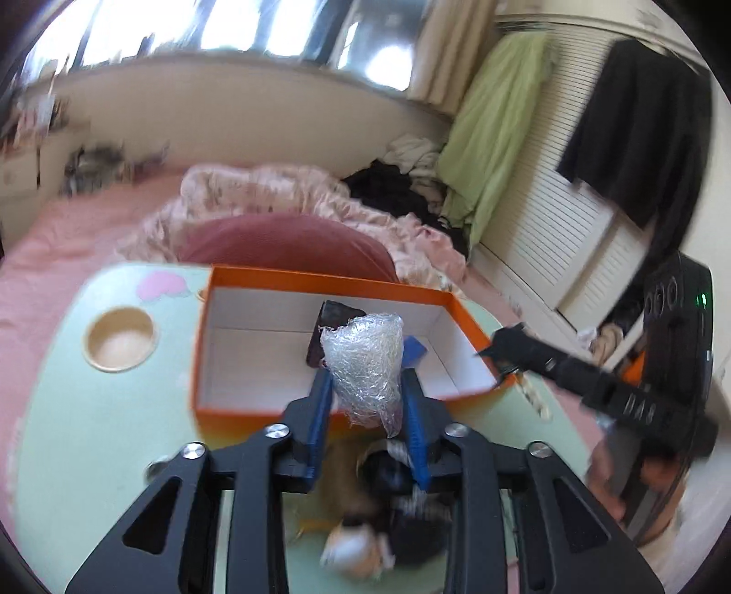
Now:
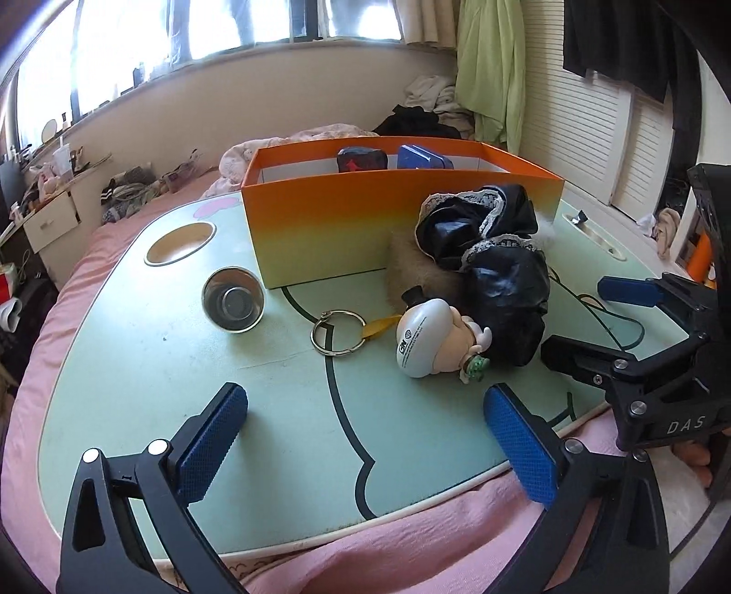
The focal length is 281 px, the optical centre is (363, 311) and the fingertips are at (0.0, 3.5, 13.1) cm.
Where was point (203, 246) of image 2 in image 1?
[143, 365]
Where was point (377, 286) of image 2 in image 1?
[317, 485]
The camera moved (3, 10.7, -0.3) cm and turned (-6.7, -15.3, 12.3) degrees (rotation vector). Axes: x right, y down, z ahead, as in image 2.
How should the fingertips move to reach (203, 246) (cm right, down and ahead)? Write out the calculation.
Match in image 1: (143, 365)
Lens distortion: too large to triangulate
Estimated depth ≈ 21.6 cm
Right of the camera ≈ -14.2 cm
Down from the camera ≈ -5.8 cm
From the fingertips = (right, down, depth) − fingertips = (-14.2, -5.8, 21.6) − (0.0, 3.5, 13.1) = (-14.2, -9.3, 8.5) cm
Would closing now pinch that exact spot? no
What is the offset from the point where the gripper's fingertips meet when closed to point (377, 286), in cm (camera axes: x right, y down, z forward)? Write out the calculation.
Match in image 1: (317, 485)
Lens distortion: too large to triangulate
Estimated depth ≈ 17.7 cm
Right of the camera = (x − centre x) × depth ÷ focal length = (377 − 363) × 17.7 ÷ 281 = 0.9 cm
Down from the camera = (y − centre y) × depth ÷ focal length = (286 − 311) × 17.7 ÷ 281 = -1.6 cm
From the fingertips = (right, down, depth) − fingertips = (0.9, -1.6, 17.7) − (0.0, 3.5, 13.1) = (0.9, -5.1, 4.6) cm
Would closing now pinch that exact spot? no
